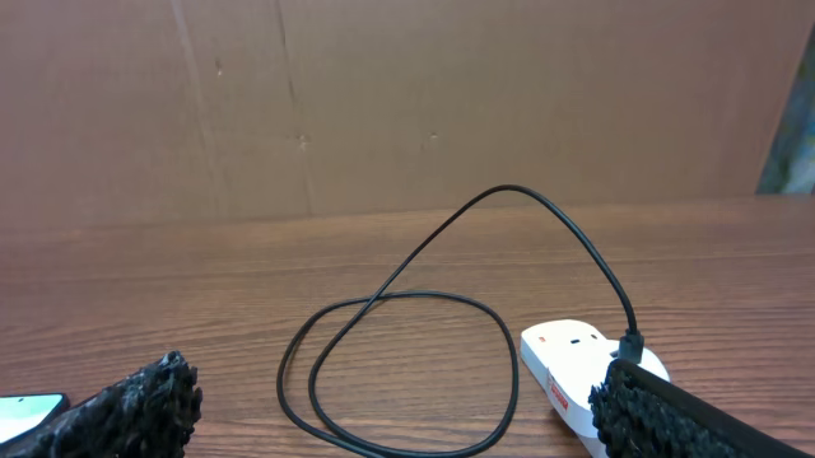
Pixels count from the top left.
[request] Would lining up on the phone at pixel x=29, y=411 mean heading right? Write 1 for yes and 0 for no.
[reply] 0
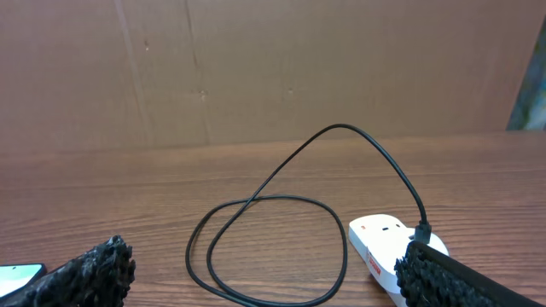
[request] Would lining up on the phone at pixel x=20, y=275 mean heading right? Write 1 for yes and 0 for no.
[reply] 0
